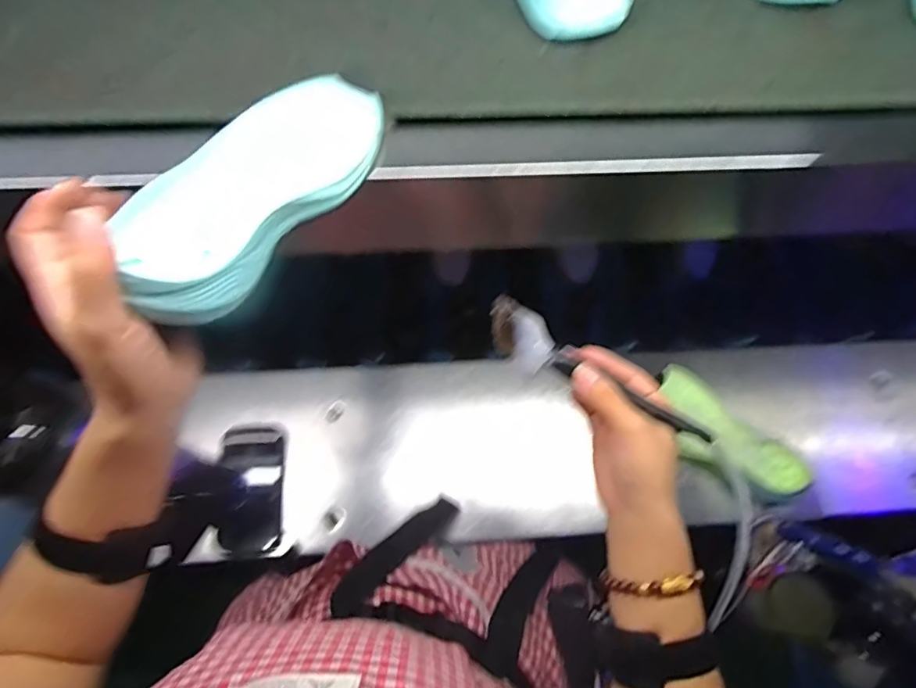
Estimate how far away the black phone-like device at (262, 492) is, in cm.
69.9
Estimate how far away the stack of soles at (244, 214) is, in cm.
33.0
